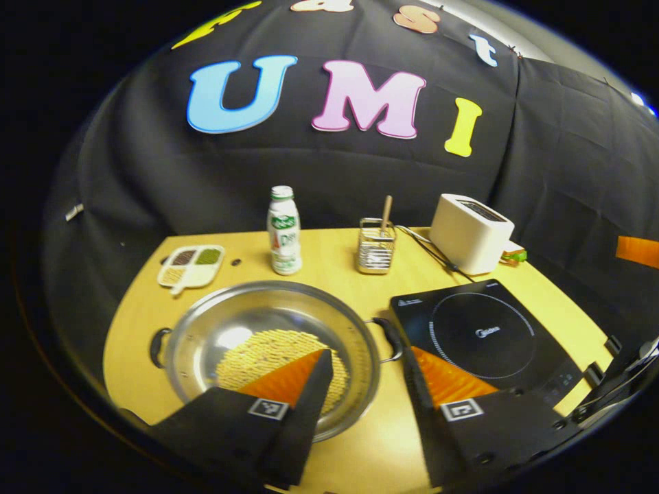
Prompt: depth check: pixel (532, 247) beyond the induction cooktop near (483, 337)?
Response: Yes.

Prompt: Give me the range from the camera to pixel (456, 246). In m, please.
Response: 0.475 m.

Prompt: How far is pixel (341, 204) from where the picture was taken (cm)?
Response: 71.5 cm.

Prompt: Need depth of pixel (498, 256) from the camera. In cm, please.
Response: 40.6 cm.

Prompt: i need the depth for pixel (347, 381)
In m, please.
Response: 0.235 m.

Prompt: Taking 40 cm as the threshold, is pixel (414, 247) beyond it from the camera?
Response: Yes.

